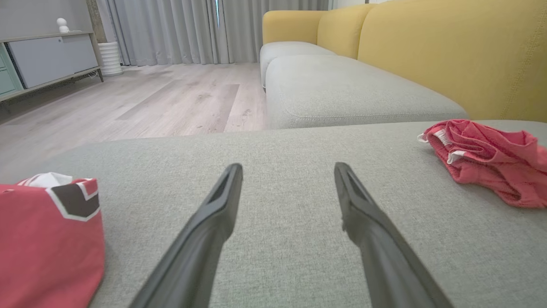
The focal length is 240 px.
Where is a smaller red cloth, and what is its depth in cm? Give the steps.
Pixel: (503, 170)
Endpoints: (497, 195), (525, 131)
Span in the image = sqrt((525 - 497)^2 + (195 - 131)^2) = 70 px
Actual span: about 7.1 cm
Distance = focal length * actual span / span in the image = 240 * 7.1 / 70 = 24.3 cm
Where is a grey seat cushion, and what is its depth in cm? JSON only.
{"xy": [292, 275], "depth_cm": 17.6}
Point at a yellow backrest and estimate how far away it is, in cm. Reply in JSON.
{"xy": [469, 44], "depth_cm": 70.2}
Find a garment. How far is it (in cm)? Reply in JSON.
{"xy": [32, 247], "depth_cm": 13.6}
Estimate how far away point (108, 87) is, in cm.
219.3
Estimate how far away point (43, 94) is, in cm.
201.2
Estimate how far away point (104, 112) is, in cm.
160.0
